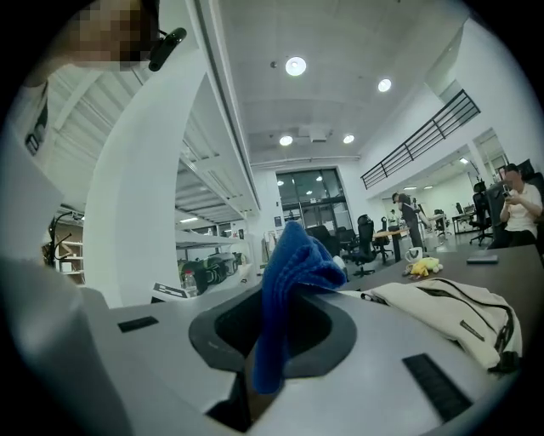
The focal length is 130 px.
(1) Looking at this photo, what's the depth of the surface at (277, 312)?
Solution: approx. 8.4 cm
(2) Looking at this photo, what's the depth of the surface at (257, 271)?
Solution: approx. 517.4 cm
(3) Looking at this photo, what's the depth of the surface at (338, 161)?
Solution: approx. 625.4 cm
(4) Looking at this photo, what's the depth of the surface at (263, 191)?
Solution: approx. 593.2 cm
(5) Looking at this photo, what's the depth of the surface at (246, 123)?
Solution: approx. 446.4 cm
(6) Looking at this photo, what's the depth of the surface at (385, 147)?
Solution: approx. 416.9 cm
